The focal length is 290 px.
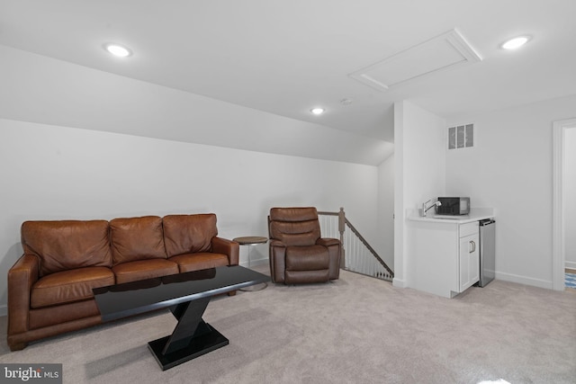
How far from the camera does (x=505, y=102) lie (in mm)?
3814

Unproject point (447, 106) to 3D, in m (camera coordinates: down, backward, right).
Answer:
(-1.20, -4.02, 2.24)

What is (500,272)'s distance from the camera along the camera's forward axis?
4.08m

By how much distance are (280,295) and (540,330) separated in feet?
8.16

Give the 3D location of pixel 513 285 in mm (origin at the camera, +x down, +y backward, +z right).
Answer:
(1243, -3809, 2995)

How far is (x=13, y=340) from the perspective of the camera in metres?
2.17

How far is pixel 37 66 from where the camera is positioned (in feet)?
8.89

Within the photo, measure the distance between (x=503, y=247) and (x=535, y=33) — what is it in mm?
2974

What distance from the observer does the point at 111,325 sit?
265 centimetres

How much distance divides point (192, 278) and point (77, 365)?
0.93 metres

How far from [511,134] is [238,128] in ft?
12.8

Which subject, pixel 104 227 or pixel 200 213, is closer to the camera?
pixel 104 227

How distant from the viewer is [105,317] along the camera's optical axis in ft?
5.41

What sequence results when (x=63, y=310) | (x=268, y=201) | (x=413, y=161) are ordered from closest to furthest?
1. (x=63, y=310)
2. (x=413, y=161)
3. (x=268, y=201)

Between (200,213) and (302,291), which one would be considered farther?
(200,213)

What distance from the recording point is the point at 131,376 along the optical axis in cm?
192

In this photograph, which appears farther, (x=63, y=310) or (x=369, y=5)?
(x=63, y=310)

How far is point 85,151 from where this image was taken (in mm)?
3467

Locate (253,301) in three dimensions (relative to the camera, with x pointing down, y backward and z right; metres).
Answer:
(1.23, -3.22, -0.39)

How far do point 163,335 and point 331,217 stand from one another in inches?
162

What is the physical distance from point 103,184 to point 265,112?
2.37 m

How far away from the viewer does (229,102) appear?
385 centimetres

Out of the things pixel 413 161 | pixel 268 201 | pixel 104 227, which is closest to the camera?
pixel 104 227
